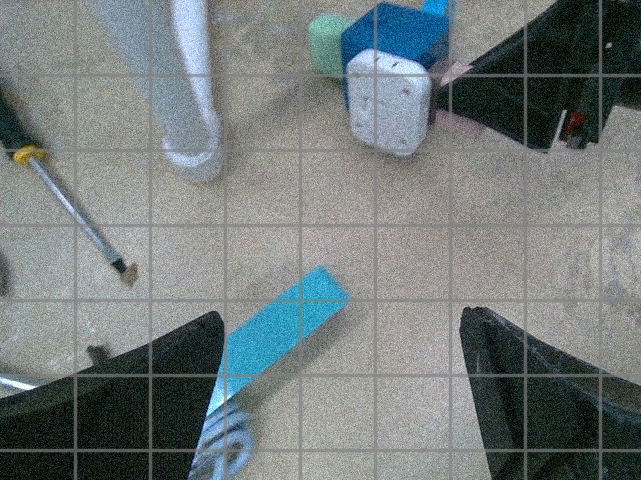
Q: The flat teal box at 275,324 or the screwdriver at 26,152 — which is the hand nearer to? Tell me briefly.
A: Closer one's the flat teal box.
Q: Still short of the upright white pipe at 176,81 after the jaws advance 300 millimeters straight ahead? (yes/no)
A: No.
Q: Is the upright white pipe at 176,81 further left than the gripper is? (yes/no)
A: Yes.
